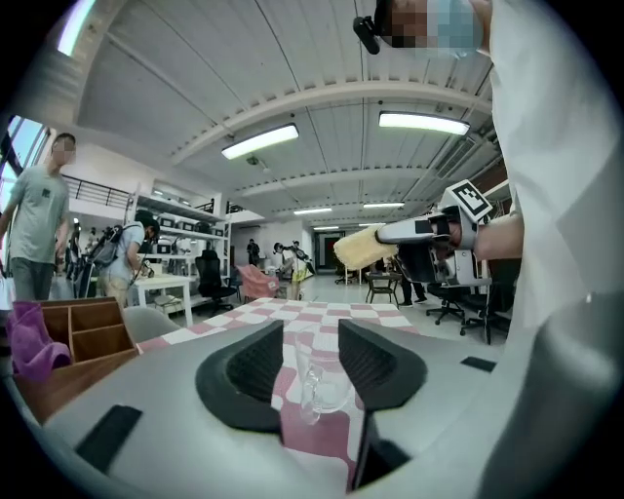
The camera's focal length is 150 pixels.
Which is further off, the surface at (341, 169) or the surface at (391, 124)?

the surface at (341, 169)

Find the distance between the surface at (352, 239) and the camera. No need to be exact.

0.2 metres

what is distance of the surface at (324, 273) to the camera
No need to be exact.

5.4 metres

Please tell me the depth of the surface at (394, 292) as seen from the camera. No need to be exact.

2.6 metres

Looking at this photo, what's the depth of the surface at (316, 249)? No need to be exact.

5.3 metres

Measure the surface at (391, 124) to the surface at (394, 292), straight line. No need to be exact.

2.7 metres

